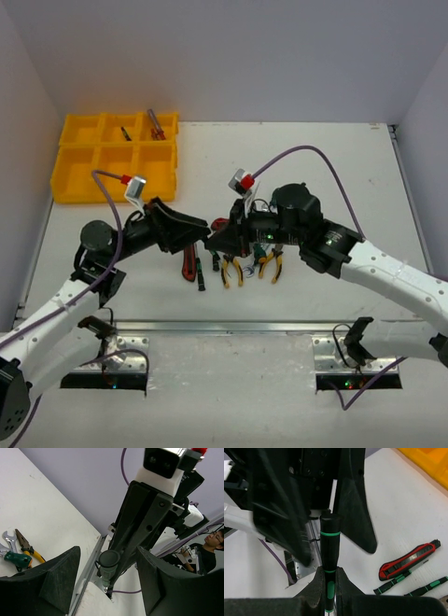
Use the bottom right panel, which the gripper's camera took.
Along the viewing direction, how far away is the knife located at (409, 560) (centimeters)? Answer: 36.7cm
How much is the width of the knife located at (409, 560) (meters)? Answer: 0.034m
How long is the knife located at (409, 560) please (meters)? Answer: 0.156m
